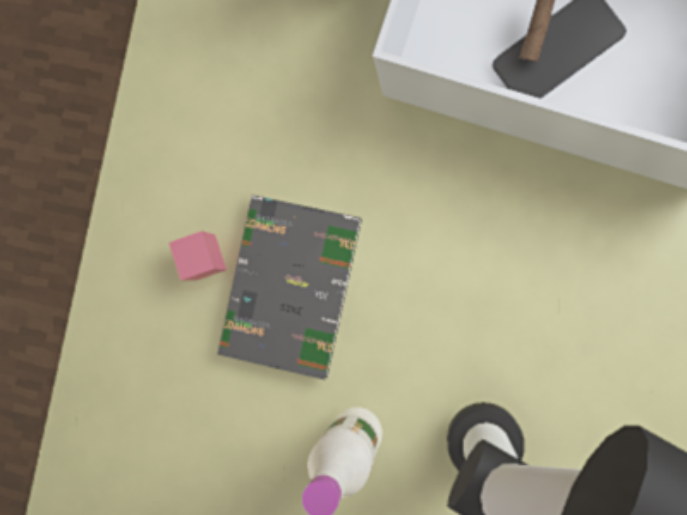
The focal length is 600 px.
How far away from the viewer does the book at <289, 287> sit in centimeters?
~70.6 cm.
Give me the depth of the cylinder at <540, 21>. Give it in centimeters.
~65.5 cm.
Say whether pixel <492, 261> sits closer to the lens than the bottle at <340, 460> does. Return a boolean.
False
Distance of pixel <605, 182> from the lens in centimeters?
~67.6 cm.
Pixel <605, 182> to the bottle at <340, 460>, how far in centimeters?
~43.0 cm.
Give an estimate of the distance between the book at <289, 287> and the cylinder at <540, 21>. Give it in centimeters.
~40.5 cm.
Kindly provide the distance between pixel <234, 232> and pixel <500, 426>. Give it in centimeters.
~38.5 cm.
